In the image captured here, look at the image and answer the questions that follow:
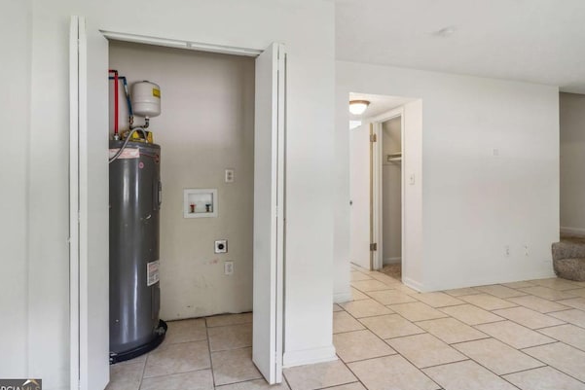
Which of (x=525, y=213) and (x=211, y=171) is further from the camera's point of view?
(x=525, y=213)

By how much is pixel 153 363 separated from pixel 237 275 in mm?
1022

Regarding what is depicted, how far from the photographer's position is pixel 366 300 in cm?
350

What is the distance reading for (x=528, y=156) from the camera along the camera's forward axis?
4.17 meters

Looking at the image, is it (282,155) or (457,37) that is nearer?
(282,155)

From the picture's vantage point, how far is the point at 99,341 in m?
1.88

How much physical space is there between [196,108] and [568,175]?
572 cm

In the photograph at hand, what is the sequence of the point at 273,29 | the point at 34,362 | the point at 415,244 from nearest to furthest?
the point at 34,362 → the point at 273,29 → the point at 415,244

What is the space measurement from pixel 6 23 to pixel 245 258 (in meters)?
2.29

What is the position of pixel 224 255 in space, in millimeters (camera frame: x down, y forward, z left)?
(556, 3047, 630)

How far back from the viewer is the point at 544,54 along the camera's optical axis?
3.26 m

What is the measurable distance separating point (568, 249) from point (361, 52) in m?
3.77

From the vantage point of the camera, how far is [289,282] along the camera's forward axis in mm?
2210

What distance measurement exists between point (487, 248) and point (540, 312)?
0.97 m

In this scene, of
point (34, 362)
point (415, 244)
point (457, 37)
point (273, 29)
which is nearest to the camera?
point (34, 362)

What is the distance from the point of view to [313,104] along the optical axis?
2224 millimetres

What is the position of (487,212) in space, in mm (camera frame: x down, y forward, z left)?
(211, 4000, -2351)

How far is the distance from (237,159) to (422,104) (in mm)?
2169

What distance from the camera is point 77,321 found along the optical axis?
167 cm

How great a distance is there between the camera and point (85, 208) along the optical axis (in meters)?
1.67

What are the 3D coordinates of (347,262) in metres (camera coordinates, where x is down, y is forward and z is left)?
(0.72, 3.53, -0.59)

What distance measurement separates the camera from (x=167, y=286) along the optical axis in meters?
2.89

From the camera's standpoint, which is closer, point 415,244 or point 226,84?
point 226,84
